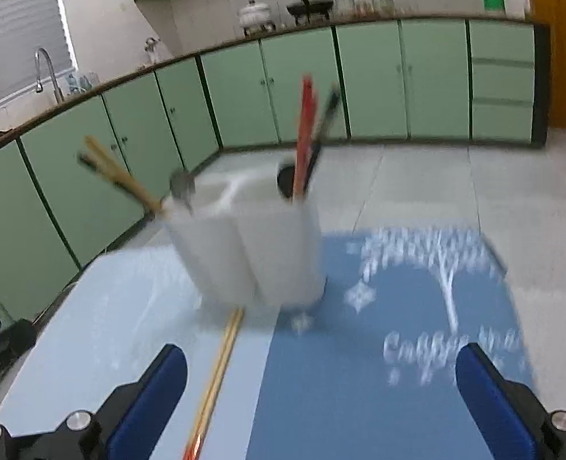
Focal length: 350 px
Depth comparison of the blue mat at pixel 350,452 and the spoon at pixel 183,185: the farther is the spoon.
The depth of the spot at 122,217 is 65.4 inches.
The range from the camera to the white two-compartment utensil holder at pixel 252,251 is 12.5 inches.
The z-distance from the camera to the spot at 518,190 is 52.0 inches.
From where the picture was taken, the spot at 531,311 is about 31.8 inches away.
